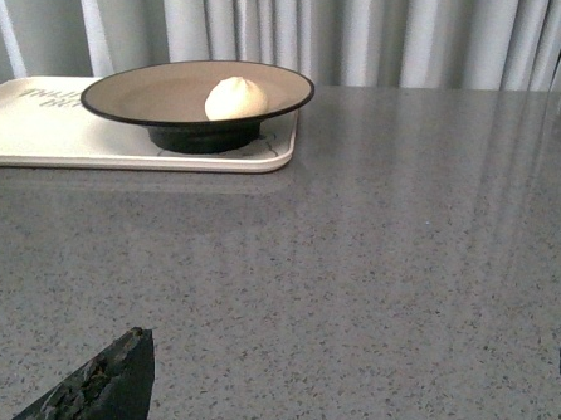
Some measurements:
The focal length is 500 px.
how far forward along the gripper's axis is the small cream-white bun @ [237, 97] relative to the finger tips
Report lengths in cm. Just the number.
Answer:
36.8
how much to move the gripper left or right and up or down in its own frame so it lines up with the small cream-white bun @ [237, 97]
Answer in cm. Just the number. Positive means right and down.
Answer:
[-7.1, 5.0]
